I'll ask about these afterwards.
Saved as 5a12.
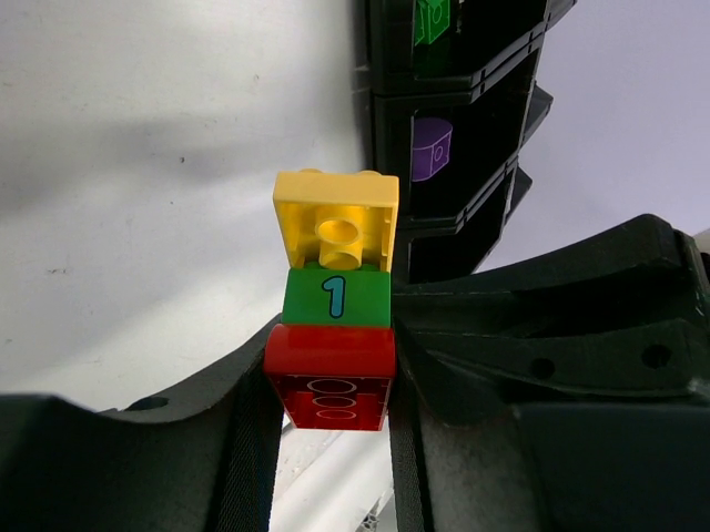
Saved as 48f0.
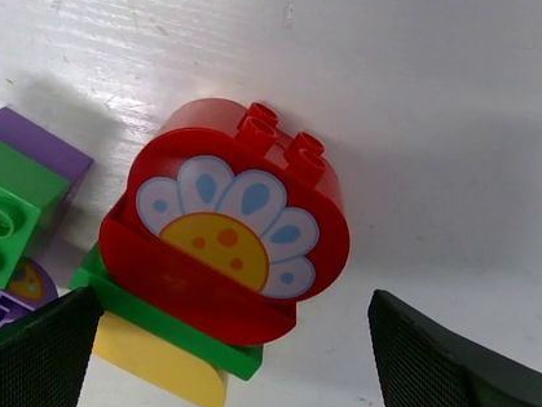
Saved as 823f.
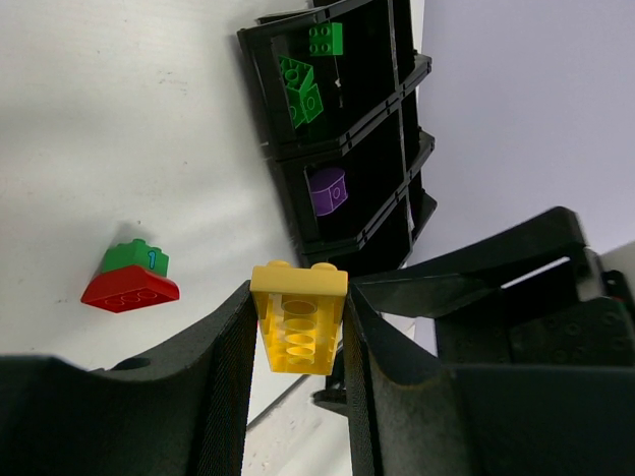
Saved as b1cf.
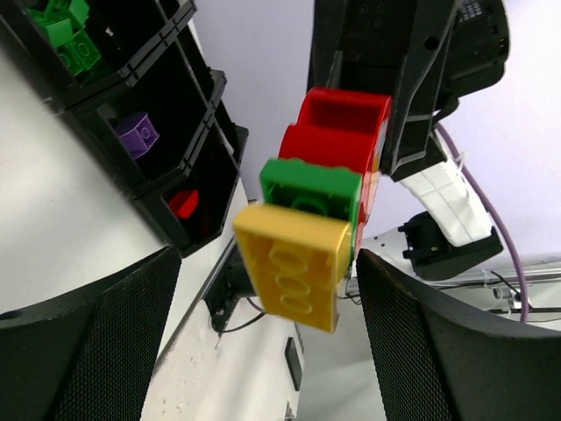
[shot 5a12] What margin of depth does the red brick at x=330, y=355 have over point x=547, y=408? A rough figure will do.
Roughly 0.08 m.
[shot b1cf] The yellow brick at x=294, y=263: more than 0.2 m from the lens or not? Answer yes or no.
No
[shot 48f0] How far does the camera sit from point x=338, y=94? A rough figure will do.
I'd say 0.15 m.
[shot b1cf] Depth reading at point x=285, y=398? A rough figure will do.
The camera is 0.91 m from point x=285, y=398.
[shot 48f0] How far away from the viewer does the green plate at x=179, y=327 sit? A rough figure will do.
0.15 m, roughly.
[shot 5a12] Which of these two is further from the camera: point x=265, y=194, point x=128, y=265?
Point x=265, y=194 sits farther back.
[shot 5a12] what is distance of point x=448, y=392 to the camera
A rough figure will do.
It's roughly 0.08 m from the lens.
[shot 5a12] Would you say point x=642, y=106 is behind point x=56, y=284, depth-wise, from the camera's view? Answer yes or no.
Yes
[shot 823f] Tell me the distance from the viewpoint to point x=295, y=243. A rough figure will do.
It's roughly 0.50 m from the lens.
